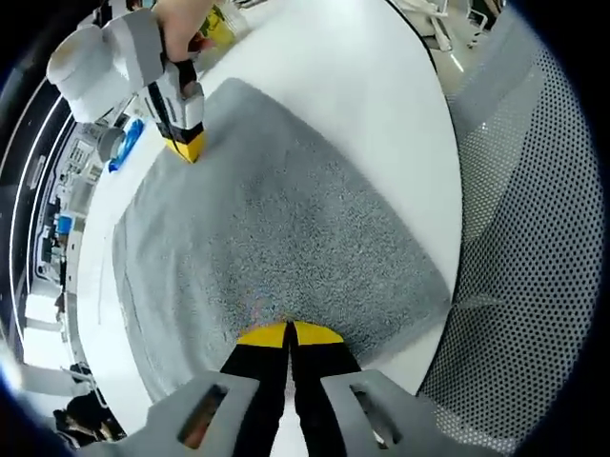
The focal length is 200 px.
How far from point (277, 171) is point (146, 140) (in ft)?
1.373

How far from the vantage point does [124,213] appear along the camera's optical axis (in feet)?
0.914

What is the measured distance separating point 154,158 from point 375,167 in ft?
1.135

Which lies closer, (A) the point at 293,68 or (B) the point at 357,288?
(B) the point at 357,288

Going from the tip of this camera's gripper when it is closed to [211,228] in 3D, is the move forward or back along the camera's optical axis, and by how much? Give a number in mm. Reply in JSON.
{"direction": "forward", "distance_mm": 40}

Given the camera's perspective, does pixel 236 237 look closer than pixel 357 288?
No

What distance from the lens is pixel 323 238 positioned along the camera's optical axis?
0.416 feet

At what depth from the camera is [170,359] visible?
154 mm

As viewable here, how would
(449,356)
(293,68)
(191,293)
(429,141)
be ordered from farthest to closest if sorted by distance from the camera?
(293,68), (191,293), (429,141), (449,356)

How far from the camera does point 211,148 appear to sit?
0.196 meters

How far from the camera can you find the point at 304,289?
12.3cm

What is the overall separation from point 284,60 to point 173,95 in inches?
7.68

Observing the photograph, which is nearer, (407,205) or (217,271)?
(407,205)

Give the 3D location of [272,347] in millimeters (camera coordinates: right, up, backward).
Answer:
(-11, -52, -80)

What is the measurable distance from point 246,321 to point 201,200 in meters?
0.120

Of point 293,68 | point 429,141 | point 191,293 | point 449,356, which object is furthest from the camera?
point 293,68

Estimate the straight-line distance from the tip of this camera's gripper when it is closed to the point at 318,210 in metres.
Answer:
0.067

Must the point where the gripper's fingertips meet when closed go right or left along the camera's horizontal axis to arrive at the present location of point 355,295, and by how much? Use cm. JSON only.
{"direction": "right", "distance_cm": 3.6}

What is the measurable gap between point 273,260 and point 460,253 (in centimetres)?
12.7

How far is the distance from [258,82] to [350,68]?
0.122 m

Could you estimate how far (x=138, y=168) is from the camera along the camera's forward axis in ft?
0.996

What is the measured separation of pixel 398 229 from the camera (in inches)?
4.43

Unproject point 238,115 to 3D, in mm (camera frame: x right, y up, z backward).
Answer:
(-66, 132, -196)

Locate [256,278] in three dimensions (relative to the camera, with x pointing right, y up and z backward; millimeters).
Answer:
(-28, -33, -137)

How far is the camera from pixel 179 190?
0.656 feet

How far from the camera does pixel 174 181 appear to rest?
21.0 cm

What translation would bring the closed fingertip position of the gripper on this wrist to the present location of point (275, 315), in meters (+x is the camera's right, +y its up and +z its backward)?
(-0.011, -0.005, -0.001)
